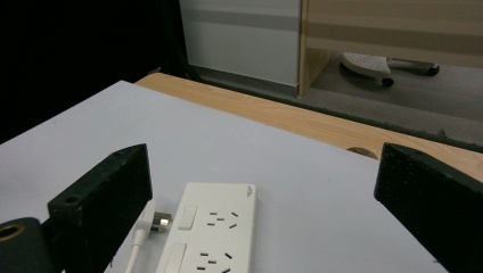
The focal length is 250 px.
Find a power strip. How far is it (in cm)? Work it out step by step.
Location: (210, 237)
Endpoints: (171, 227), (253, 230)
Size in pixels = √((253 − 171)² + (230 − 227)²) = 82 px
Real size ≈ 8.6 cm
Distance = focal length × real size ÷ size in pixels = 250 × 8.6 ÷ 82 = 26.2 cm
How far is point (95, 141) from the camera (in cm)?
42.5
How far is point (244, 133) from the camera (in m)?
0.400
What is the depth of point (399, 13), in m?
1.092
